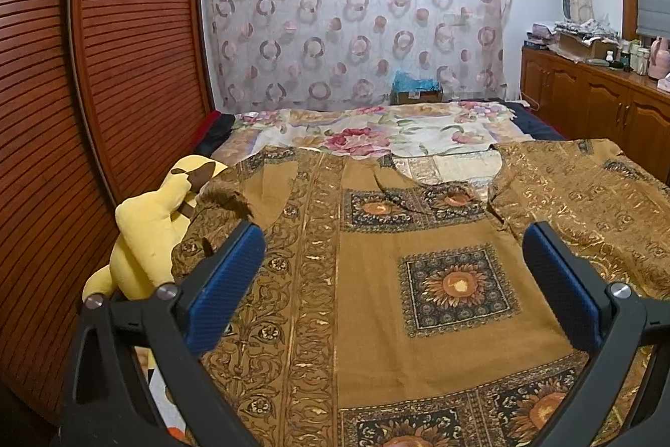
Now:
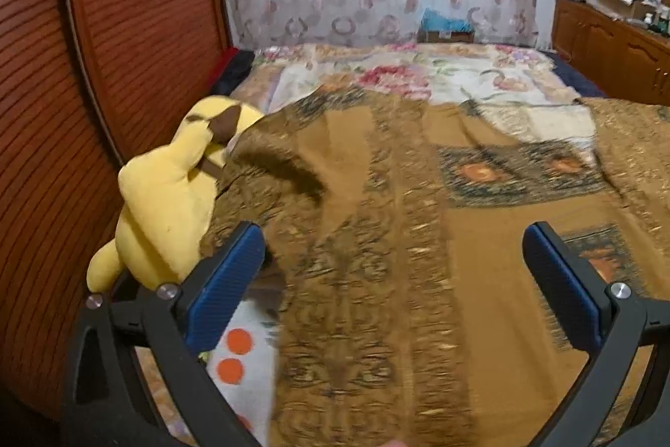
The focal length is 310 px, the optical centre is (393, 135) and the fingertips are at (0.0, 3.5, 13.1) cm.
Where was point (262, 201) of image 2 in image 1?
[214, 223]
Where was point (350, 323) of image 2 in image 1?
[257, 298]
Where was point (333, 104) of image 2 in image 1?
[271, 159]
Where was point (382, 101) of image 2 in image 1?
[310, 157]
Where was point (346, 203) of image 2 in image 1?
[265, 223]
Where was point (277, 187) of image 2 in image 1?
[225, 214]
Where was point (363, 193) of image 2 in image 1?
[279, 218]
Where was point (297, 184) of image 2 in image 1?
[238, 213]
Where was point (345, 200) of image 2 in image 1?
[265, 222]
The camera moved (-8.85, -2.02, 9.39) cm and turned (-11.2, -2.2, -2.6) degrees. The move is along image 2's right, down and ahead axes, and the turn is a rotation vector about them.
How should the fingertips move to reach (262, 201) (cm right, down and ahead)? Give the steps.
Same point in image 1: (214, 223)
Lens distortion: too large to triangulate
Depth by eye ≈ 21.5 cm
Right of the camera ≈ -9.9 cm
Down from the camera ≈ 5.0 cm
From the fingertips = (right, down, depth) - fingertips = (-9.9, 5.0, 21.5) - (0.0, 3.5, 13.1) = (-9.9, 1.5, 8.4) cm
Between the fingers? no
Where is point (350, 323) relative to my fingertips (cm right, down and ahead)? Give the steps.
Same point in image 1: (257, 298)
Lens distortion: too large to triangulate
Depth by eye ≈ 15.6 cm
Right of the camera ≈ -2.5 cm
Down from the camera ≈ 11.1 cm
From the fingertips = (right, down, depth) - fingertips = (-2.5, 11.1, 15.6) - (0.0, 3.5, 13.1) = (-2.5, 7.6, 2.5) cm
Between the fingers? no
